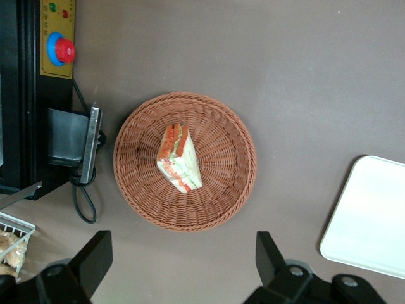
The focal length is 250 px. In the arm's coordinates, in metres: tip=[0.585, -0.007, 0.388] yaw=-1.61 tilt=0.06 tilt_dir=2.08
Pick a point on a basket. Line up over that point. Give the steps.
Basket: pixel (142, 190)
Going straight down, the gripper lands at: (206, 145)
Offset right in the image ≈ -0.146 m
Offset up in the image ≈ -0.100 m
Image right, in the arm's axes = (cos(yaw), sin(yaw)) = (cos(-1.61), sin(-1.61)) = (-0.039, -0.999)
Image up, in the arm's axes = (-sin(yaw), cos(yaw)) = (0.999, -0.039)
Move = offset right × image right + offset up × image up = -0.146 × (-0.039, -0.999) + (-0.100) × (0.999, -0.039) = (-0.094, 0.150) m
Target = tip + move = (0.585, -0.007) + (-0.094, 0.150) = (0.491, 0.143) m
Distance to move = √((-0.094)² + 0.150²) = 0.177 m
Lined up already (within 0.02 m)? 0.177 ≥ 0.02, so no
